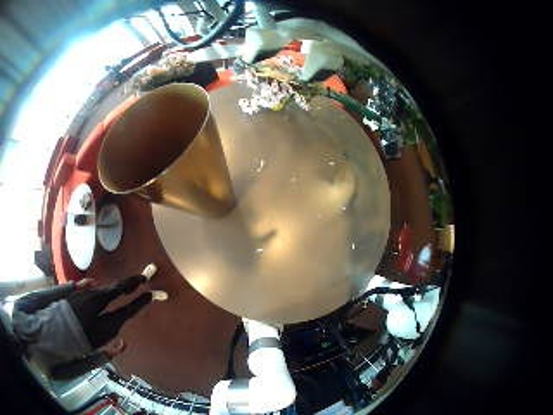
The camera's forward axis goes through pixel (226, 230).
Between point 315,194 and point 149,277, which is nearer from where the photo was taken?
point 315,194

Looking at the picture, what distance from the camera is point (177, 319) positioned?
1177mm

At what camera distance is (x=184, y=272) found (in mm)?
351

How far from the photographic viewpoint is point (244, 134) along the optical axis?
0.33m

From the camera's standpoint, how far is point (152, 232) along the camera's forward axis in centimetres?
124.0

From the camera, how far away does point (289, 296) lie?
311mm

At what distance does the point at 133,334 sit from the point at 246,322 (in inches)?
77.88

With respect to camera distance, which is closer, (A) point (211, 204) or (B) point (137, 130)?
(B) point (137, 130)

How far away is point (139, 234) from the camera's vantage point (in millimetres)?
1263

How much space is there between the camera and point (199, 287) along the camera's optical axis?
0.34 m

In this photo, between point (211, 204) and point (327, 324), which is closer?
point (211, 204)

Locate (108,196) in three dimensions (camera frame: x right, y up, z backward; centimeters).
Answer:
(-158.8, 46.7, -134.6)

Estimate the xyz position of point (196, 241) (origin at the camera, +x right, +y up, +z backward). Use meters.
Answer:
(-0.077, -0.030, -0.346)

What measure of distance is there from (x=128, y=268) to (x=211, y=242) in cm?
149.1

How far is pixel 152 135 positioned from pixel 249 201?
0.853 ft

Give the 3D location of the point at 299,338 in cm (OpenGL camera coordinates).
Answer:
(30.5, -43.7, -37.4)

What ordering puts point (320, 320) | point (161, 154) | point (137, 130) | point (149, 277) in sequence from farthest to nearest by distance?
point (149, 277)
point (320, 320)
point (161, 154)
point (137, 130)

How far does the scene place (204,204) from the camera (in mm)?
169

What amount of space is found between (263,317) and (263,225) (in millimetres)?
264

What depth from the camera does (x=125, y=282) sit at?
853mm

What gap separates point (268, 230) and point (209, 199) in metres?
0.21

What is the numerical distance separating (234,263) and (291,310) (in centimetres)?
22.1

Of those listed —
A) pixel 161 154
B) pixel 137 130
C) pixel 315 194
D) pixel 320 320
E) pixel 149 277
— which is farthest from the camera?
pixel 149 277
